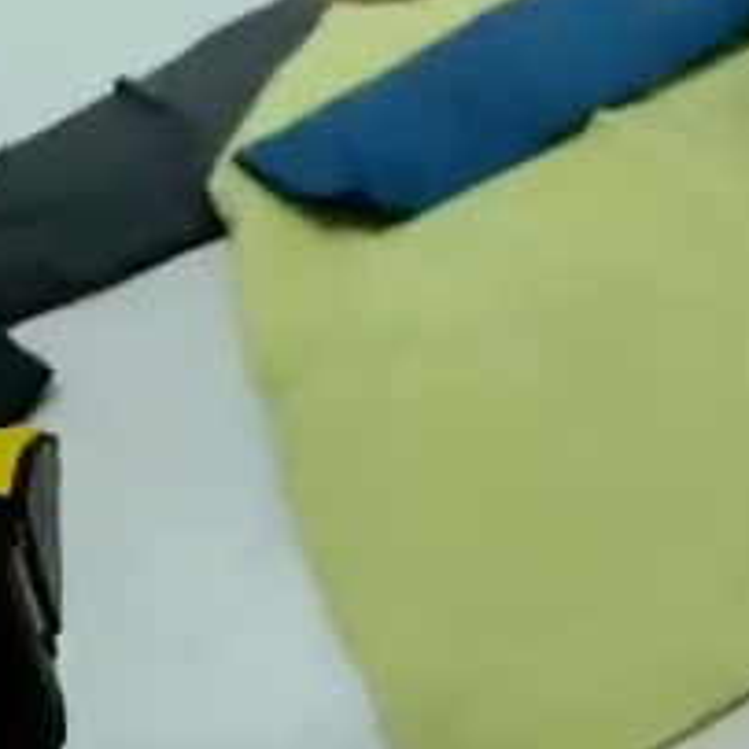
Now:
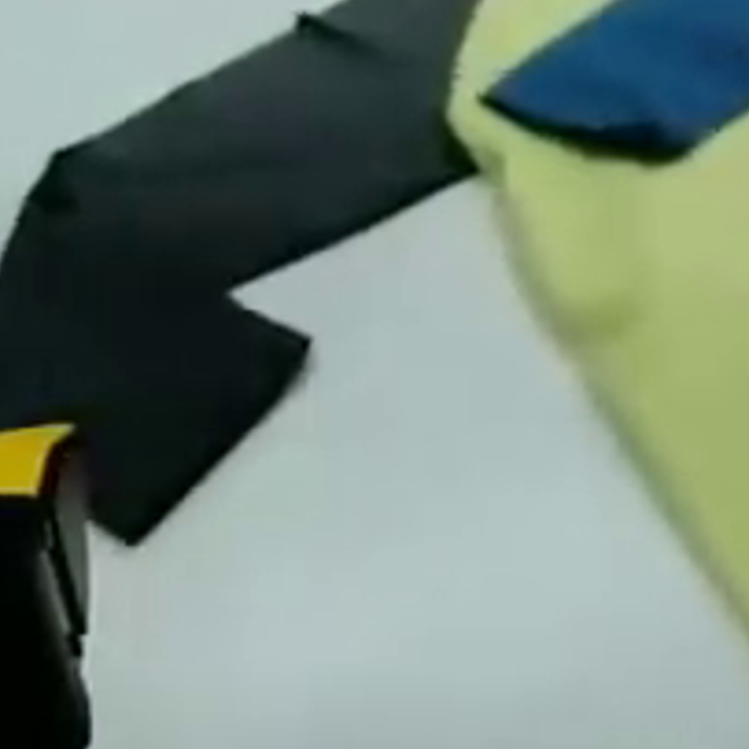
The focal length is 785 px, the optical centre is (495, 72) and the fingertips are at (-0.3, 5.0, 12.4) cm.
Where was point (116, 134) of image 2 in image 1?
out of view
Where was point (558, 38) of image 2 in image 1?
[327, 104]
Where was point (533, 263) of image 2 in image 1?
[245, 320]
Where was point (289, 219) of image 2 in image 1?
[61, 269]
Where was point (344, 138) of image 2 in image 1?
[128, 195]
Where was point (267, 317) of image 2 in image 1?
[30, 355]
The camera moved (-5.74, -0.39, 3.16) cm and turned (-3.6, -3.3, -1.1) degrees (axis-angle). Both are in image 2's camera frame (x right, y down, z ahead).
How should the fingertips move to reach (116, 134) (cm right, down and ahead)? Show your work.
In image 1: out of view, so can't triangulate
Estimated depth ≈ 32.3 cm
Right of the camera ≈ -17.1 cm
Down from the camera ≈ 2.8 cm
From the fingertips = (right, down, depth) - fingertips = (-17.1, 2.8, 32.3) - (-0.3, 5.0, 12.4) = (-16.8, -2.2, 19.9) cm
Between the fingers? no
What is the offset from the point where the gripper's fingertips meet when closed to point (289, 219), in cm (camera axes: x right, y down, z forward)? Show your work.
In image 1: (61, 269)
Lens distortion: too large to triangulate
Estimated depth ≈ 27.6 cm
Right of the camera ≈ -7.5 cm
Down from the camera ≈ 5.4 cm
From the fingertips = (right, down, depth) - fingertips = (-7.5, 5.4, 27.6) - (-0.3, 5.0, 12.4) = (-7.2, 0.4, 15.2) cm
Between the fingers? no
